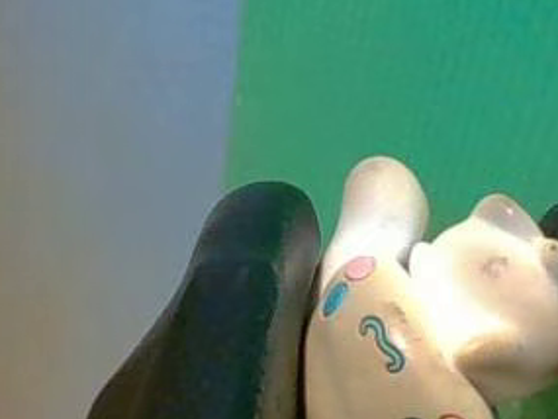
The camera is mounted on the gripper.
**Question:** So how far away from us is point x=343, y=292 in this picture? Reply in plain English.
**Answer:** The photo places point x=343, y=292 at a depth of 8.1 cm.

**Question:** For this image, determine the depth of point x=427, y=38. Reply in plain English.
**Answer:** The distance from the camera to point x=427, y=38 is 13.8 cm.

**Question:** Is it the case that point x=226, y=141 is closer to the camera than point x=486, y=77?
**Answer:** No.

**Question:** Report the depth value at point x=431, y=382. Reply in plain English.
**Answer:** The range from the camera to point x=431, y=382 is 7.4 cm.

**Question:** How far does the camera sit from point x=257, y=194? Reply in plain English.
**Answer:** The scene depth at point x=257, y=194 is 9.4 cm.

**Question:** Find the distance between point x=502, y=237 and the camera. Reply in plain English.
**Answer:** From the viewpoint of this photo, point x=502, y=237 is 8.5 cm away.

